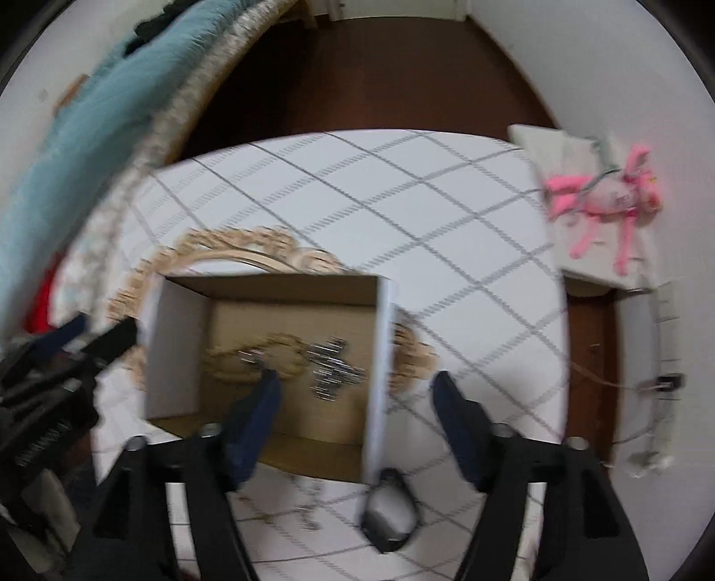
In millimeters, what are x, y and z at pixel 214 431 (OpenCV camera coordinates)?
(-46, 42, 75)

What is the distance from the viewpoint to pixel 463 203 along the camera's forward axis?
0.23 metres

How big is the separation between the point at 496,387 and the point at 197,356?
267mm

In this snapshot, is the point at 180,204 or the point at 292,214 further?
the point at 180,204

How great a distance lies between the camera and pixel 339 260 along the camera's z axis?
0.24 metres

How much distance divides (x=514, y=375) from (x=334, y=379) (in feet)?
0.49

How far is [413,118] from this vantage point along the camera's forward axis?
817 mm

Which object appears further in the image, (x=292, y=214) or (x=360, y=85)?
(x=360, y=85)

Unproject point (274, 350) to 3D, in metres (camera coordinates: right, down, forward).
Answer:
(-0.069, 0.039, 0.226)

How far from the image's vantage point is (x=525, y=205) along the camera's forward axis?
22.6cm

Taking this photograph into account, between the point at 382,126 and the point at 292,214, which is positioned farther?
the point at 382,126

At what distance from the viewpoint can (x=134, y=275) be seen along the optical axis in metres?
0.27

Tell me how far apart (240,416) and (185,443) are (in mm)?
22

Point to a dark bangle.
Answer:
(390, 510)

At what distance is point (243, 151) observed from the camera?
288mm

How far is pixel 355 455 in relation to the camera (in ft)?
0.58

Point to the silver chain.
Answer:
[333,366]

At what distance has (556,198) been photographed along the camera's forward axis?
1.487 ft

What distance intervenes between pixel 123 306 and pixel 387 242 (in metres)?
0.34
